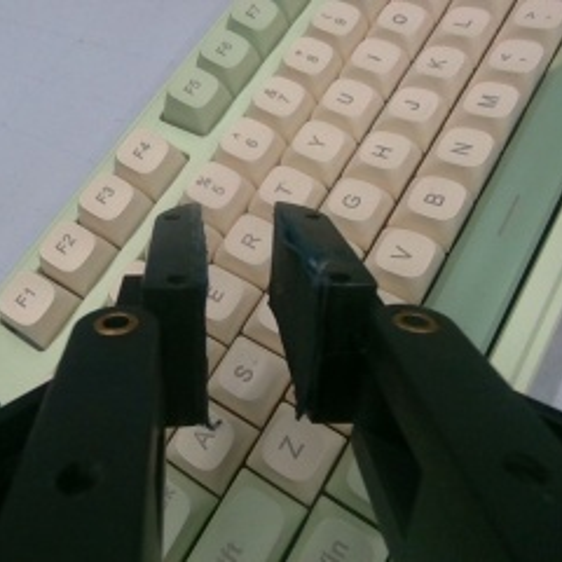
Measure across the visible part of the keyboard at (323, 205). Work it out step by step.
True span ≈ 13.4 cm
Edges: (166, 84), (535, 369)
Apparent span = √((535 - 166)² + (369 - 84)²) = 466 px
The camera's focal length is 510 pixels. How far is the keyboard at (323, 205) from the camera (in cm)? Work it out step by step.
Distance = focal length × true span / apparent span = 510 × 13.4 / 466 = 14.7 cm
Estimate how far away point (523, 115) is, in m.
0.15
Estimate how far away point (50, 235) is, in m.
0.15
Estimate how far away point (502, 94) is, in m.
0.15
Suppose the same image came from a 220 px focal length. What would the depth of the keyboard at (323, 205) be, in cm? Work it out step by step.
Distance = focal length × true span / apparent span = 220 × 13.4 / 466 = 6.3 cm
